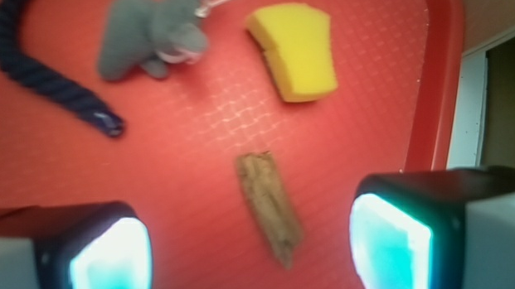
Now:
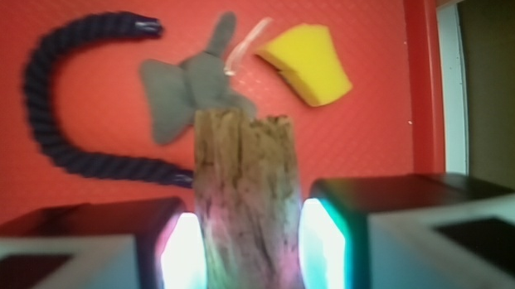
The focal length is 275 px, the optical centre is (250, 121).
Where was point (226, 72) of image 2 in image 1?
[197, 13]
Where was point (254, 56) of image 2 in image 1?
[243, 31]
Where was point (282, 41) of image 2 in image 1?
[273, 11]
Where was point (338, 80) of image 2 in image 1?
[322, 72]
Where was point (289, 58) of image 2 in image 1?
[274, 29]
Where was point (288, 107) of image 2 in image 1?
[259, 95]
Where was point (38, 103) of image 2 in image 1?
out of view
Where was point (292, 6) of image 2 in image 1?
[303, 0]
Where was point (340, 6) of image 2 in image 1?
[355, 18]
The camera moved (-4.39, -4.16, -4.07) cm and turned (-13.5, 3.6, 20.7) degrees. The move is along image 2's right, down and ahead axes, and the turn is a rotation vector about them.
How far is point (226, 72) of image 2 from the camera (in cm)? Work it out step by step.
Same point in image 1: (197, 13)
Lens distortion: small
With the camera's turn undone = (197, 13) rotated by (13.5, -3.6, -20.7) degrees = (119, -38)
Shift in y = -38 - 72 = -110 px
Pixels from centre = -38 - 121 = -159 px
Depth = (focal length * move down - pixels from centre * move ahead) / shift = (275 * (-4.16) - (-159) * (-4.07)) / (-110) = (-1144 - 647.13) / (-110) = -1791.13 / (-110) = 16.3 cm
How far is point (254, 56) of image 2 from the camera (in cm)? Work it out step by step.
Same point in image 1: (243, 31)
Lens distortion: small
With the camera's turn undone = (243, 31) rotated by (13.5, -3.6, -20.7) degrees = (176, -35)
Shift in y = -35 - 56 = -91 px
Pixels from centre = -35 - 121 = -156 px
Depth = (focal length * move down - pixels from centre * move ahead) / shift = (275 * (-4.16) - (-156) * (-4.07)) / (-91) = (-1144 - 634.92) / (-91) = -1778.92 / (-91) = 19.5 cm
